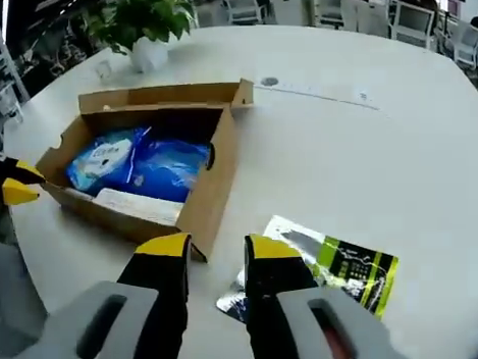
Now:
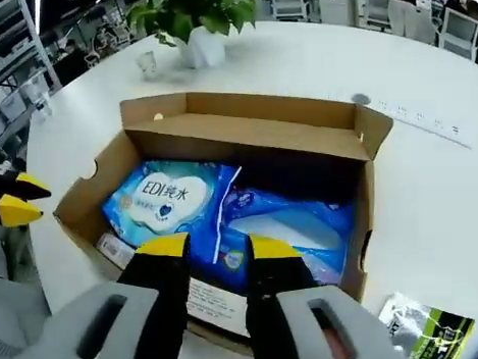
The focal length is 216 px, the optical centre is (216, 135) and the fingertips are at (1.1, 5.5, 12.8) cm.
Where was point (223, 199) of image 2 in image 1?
[138, 145]
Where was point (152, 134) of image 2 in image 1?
[99, 114]
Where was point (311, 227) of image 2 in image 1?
[187, 156]
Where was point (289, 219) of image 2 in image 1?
[175, 153]
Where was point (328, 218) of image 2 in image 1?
[199, 149]
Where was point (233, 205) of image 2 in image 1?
[145, 149]
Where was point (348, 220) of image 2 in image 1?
[207, 146]
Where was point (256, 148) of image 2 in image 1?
[158, 111]
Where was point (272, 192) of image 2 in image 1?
[170, 140]
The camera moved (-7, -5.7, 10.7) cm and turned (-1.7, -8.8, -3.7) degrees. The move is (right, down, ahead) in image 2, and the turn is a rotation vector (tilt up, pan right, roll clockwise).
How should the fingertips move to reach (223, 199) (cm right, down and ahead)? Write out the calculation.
In image 1: (138, 145)
Lens distortion: small
With the camera's turn undone = (138, 145) rotated by (1.7, 8.8, 3.7) degrees = (174, 134)
Parallax in y = 134 - 199 = -65 px
Pixels from centre = 134 - 135 = -1 px
Depth = (focal length * move down - pixels from centre * move ahead) / parallax = (216 * (-5.7) - (-1) * 10.7) / (-65) = (-1231.2 - (-10.7)) / (-65) = -1220.5 / (-65) = 18.8 cm
Right of the camera ~ 0.7 cm
Down from the camera ~ 5.8 cm
From the fingertips = (right, down, depth) - fingertips = (0.7, 5.8, 18.8) - (1.1, 5.5, 12.8) = (-0.4, 0.3, 6.0) cm
If I closed now, would that point be between the fingertips? no
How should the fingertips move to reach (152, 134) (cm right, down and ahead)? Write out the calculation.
In image 1: (99, 114)
Lens distortion: too large to triangulate
Estimated depth ~ 25.6 cm
Right of the camera ~ -7.8 cm
Down from the camera ~ -0.1 cm
From the fingertips = (right, down, depth) - fingertips = (-7.8, -0.1, 25.6) - (1.1, 5.5, 12.8) = (-8.9, -5.6, 12.8) cm
If I closed now, would that point be between the fingertips? no
